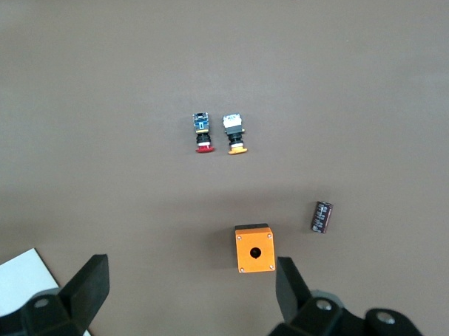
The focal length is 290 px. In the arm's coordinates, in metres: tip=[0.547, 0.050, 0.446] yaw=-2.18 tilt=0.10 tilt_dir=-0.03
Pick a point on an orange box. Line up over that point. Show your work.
Orange box: at (255, 249)
Where the gripper would land: (218, 180)
Error right in the image ≈ 0.074 m
Error up in the image ≈ -0.135 m
Image right, in the arm's axes = (cos(yaw), sin(yaw)) = (cos(-2.18), sin(-2.18)) = (-0.572, -0.820)
Image up, in the arm's axes = (-sin(yaw), cos(yaw)) = (0.820, -0.572)
Move = error right × image right + error up × image up = 0.074 × (-0.572, -0.820) + (-0.135) × (0.820, -0.572) = (-0.153, 0.017) m
Goal = tip + move = (0.547, 0.050) + (-0.153, 0.017) = (0.394, 0.067) m
Distance to move = √((-0.153)² + 0.017²) = 0.154 m
Already lined up (within 0.02 m)? 0.154 ≥ 0.02, so no
